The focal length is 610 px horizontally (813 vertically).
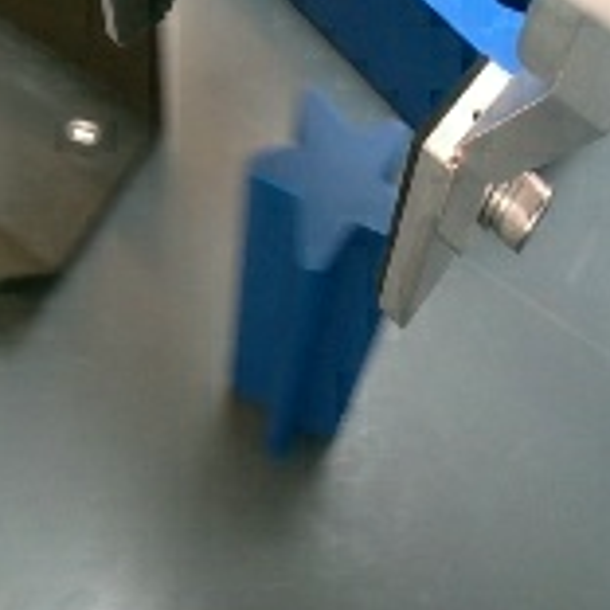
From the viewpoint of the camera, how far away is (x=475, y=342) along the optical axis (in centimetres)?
25.5

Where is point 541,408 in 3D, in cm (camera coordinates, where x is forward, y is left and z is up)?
(24.9, -9.0, -2.9)

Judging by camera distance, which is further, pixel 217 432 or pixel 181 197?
pixel 181 197

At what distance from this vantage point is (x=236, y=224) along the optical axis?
0.259m

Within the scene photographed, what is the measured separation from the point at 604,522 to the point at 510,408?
4.2 cm

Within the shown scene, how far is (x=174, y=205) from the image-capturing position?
0.258 meters

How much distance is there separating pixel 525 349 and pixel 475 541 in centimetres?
6.5

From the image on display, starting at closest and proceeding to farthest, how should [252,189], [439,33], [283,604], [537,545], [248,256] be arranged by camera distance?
1. [252,189]
2. [248,256]
3. [283,604]
4. [537,545]
5. [439,33]

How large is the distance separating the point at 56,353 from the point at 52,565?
0.058 metres

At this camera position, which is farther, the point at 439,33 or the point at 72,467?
the point at 439,33

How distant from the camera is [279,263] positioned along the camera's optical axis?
168 millimetres

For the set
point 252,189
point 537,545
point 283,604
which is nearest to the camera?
point 252,189

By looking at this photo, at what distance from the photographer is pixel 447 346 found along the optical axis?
0.831ft

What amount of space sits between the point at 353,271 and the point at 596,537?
0.134 m

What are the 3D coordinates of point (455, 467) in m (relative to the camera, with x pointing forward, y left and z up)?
(0.235, -0.054, -0.044)

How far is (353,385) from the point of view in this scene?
7.88 inches

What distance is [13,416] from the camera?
0.704ft

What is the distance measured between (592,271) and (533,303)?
3.2cm

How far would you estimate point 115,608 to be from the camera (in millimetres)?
198

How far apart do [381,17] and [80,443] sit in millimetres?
189

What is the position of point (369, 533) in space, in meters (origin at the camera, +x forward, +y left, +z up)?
(0.221, -0.022, -0.059)

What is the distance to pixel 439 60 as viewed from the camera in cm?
26.3

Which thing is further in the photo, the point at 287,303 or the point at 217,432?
the point at 217,432
